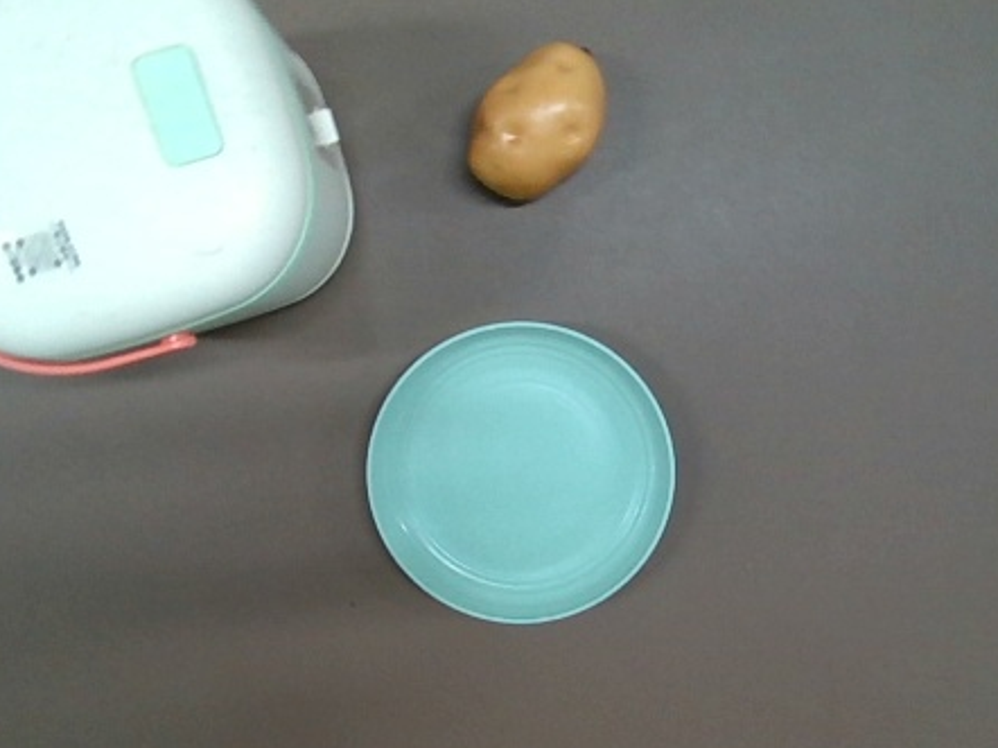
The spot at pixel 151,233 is 7.2 inches above the table.
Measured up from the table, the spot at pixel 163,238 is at 7.2 inches.
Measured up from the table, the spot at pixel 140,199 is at 7.3 inches.
